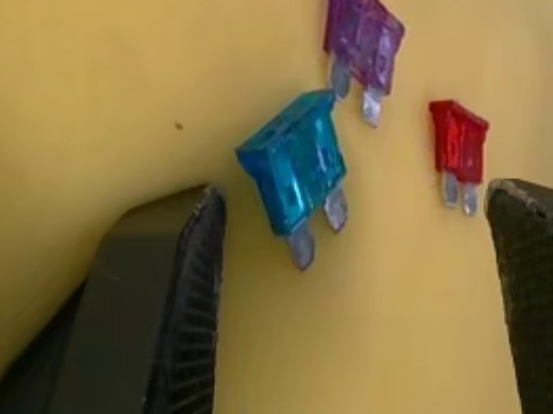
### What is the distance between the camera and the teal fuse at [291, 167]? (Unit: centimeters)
The teal fuse at [291, 167] sits about 10.3 centimeters away.

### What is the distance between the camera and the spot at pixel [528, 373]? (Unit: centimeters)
The spot at pixel [528, 373] sits about 8.8 centimeters away.

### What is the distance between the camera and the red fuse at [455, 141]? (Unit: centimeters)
The red fuse at [455, 141] sits about 15.2 centimeters away.

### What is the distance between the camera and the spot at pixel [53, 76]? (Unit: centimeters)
The spot at pixel [53, 76] sits about 8.1 centimeters away.

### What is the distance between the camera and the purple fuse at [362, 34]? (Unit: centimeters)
The purple fuse at [362, 34] sits about 13.0 centimeters away.

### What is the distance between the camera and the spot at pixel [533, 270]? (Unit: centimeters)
The spot at pixel [533, 270] sits about 8.5 centimeters away.

